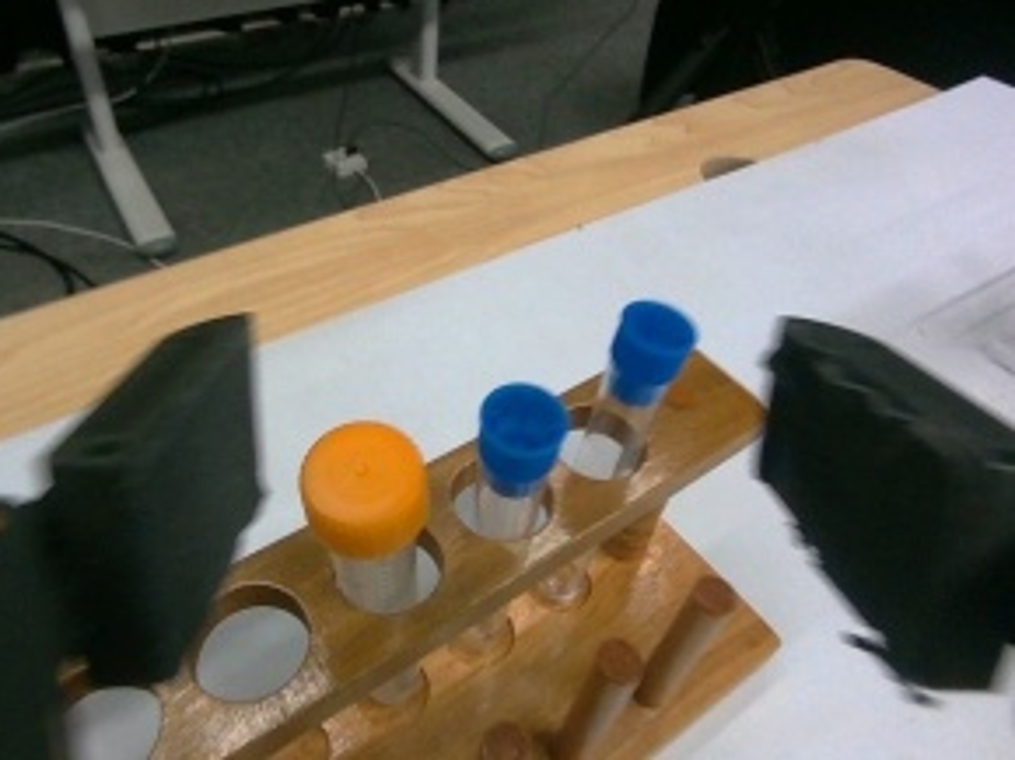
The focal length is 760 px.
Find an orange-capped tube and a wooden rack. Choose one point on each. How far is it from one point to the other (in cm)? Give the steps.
Orange-capped tube: pixel (369, 506), depth ≈ 12.0 cm
Wooden rack: pixel (677, 429), depth ≈ 18.9 cm
Difference in the image plane ≈ 7.0 cm
Depth difference = 18.9 - 12.0 = 6.9 cm
Distance = √(difference in the image plane² + depth difference²) = √(7.0² + 6.9²) = 9.8 cm
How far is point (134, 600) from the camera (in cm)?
6.9
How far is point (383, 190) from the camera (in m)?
1.534
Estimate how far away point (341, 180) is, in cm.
155.7
